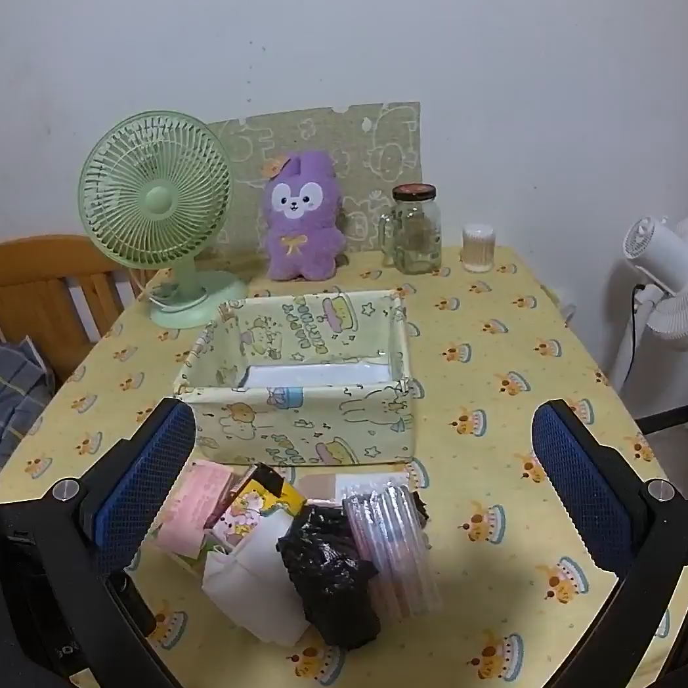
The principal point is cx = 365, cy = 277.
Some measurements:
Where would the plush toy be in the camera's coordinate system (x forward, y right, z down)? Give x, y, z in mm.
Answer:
(659, -102, -150)
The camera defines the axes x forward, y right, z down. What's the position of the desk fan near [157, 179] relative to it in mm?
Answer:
(448, -259, -135)
